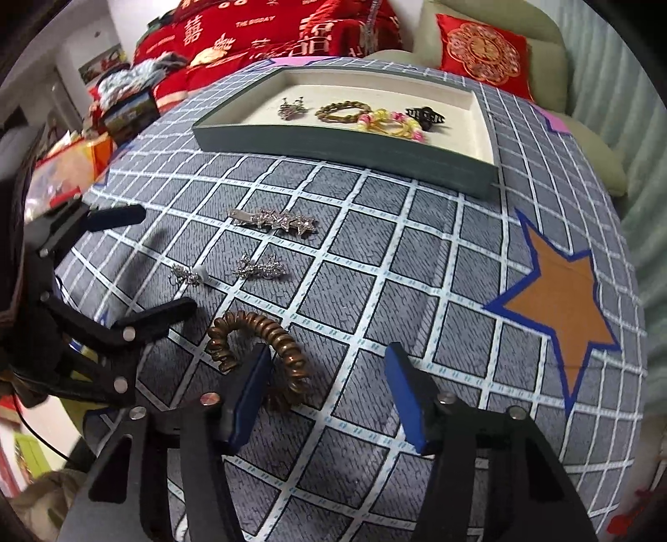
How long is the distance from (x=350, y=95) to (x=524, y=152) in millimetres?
236

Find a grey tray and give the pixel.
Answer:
(345, 146)

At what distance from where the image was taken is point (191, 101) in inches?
13.94

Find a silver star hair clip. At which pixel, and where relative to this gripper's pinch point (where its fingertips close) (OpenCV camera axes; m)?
(277, 220), offset (-0.035, -0.080, 0.040)

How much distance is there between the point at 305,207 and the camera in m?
0.18

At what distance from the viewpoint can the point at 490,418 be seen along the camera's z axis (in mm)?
65

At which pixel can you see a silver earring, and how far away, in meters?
(260, 267), 0.157 meters

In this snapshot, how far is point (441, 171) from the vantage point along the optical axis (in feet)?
0.55

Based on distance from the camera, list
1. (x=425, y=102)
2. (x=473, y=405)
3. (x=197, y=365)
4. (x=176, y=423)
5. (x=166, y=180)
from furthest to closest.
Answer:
(x=425, y=102) → (x=166, y=180) → (x=197, y=365) → (x=473, y=405) → (x=176, y=423)

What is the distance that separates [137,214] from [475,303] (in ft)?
0.83

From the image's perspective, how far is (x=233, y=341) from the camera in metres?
0.14

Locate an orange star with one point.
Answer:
(563, 299)

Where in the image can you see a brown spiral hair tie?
(280, 339)

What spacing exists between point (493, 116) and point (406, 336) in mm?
360

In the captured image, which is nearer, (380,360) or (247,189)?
(380,360)

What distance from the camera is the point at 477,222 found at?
162 mm

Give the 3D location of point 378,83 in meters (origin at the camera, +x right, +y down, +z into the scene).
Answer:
(0.074, -0.285, 0.274)

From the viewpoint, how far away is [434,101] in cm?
26.3

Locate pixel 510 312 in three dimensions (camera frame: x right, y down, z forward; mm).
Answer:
(114, 17, 129)

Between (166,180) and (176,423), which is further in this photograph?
(166,180)

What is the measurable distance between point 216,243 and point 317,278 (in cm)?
8.1

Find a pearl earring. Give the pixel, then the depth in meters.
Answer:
(187, 275), 0.158 meters

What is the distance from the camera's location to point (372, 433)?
0.11 m
